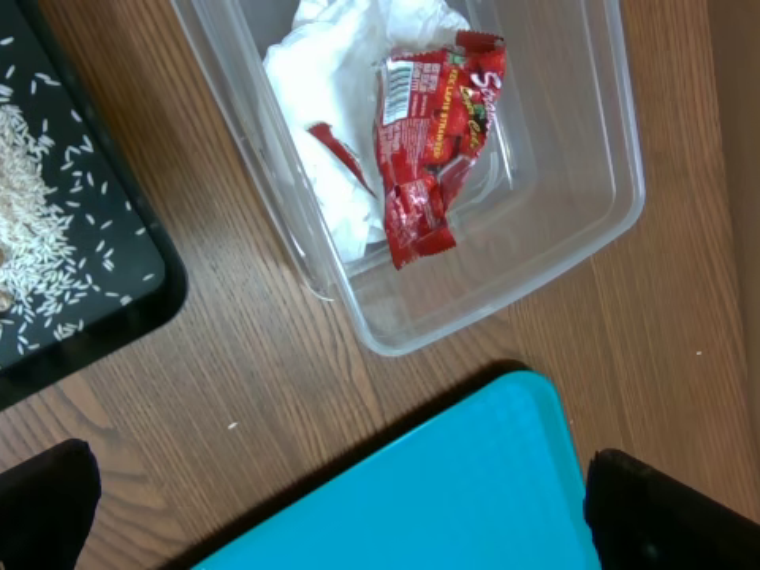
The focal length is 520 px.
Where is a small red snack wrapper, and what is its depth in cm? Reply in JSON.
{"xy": [442, 84], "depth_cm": 26.7}
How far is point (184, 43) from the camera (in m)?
0.280
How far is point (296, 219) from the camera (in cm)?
31.9
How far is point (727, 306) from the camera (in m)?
0.499
